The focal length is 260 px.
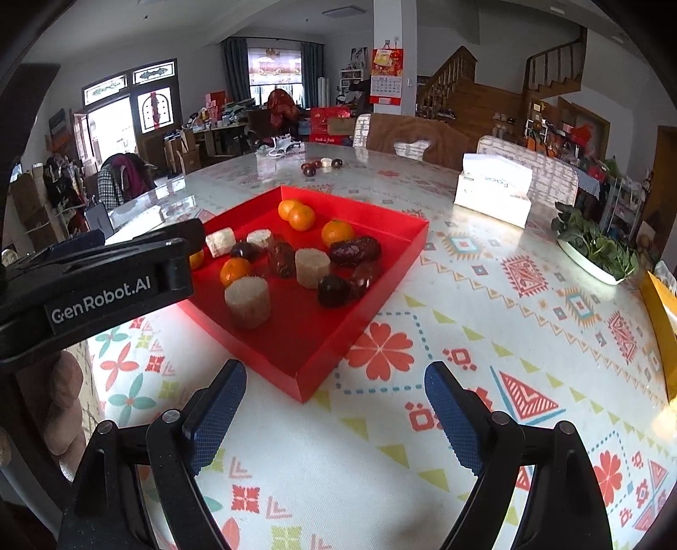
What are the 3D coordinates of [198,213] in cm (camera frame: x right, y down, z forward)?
(-24.3, -14.0, 40.2)

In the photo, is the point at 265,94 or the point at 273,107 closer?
the point at 273,107

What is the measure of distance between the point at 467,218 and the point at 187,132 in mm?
4554

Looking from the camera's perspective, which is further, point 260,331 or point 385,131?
point 385,131

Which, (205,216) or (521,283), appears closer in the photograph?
(521,283)

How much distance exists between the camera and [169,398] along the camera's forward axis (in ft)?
0.504

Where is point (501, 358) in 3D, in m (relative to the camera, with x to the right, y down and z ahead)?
(0.137, 0.055, 0.177)

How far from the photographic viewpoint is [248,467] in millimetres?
124

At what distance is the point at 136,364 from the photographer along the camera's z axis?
0.172 metres

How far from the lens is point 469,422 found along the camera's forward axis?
0.218 feet

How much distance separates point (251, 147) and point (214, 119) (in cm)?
105.2

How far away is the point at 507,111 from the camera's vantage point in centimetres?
241.6

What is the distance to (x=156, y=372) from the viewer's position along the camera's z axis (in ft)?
0.553

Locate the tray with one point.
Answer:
(385, 262)

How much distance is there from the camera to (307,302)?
226mm

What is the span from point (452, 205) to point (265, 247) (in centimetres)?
33.4

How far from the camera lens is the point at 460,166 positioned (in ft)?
2.586

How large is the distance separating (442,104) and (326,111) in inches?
77.47
